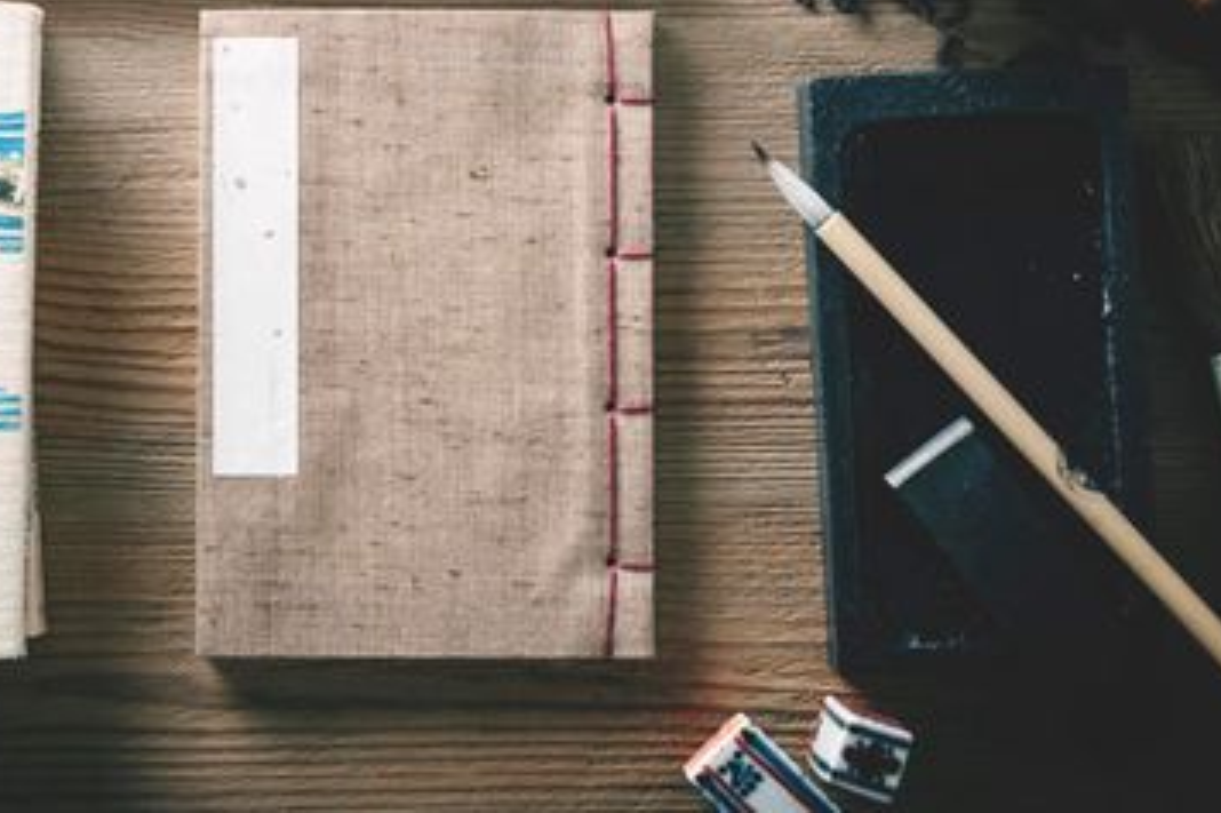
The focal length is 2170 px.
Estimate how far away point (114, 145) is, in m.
0.531
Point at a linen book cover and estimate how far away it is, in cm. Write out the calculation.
Pixel: (423, 334)
Edge pixels: (423, 12), (430, 656)
Apparent size = √((430 − 423)² + (656 − 12)²) = 644 px
Real size ≈ 15.4 cm
Distance from the camera = focal length × real size / apparent size = 2170 × 15.4 / 644 = 51.9 cm
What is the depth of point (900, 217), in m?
0.519
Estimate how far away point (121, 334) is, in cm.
52.9
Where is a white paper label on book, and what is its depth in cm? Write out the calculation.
Pixel: (255, 255)
Edge pixels: (252, 39), (255, 475)
Apparent size = √((255 − 252)² + (475 − 39)²) = 436 px
Real size ≈ 10.4 cm
Distance from the camera = focal length × real size / apparent size = 2170 × 10.4 / 436 = 51.8 cm
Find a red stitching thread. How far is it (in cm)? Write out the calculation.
Pixel: (612, 331)
Edge pixels: (612, 15), (612, 653)
Apparent size = 653 − 15 = 638 px
Real size ≈ 15.2 cm
Distance from the camera = focal length × real size / apparent size = 2170 × 15.2 / 638 = 51.7 cm
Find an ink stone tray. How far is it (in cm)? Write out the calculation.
Pixel: (1013, 303)
Edge pixels: (917, 653), (999, 77)
Apparent size = √((999 − 917)² + (653 − 77)²) = 582 px
Real size ≈ 13.8 cm
Distance from the camera = focal length × real size / apparent size = 2170 × 13.8 / 582 = 51.5 cm
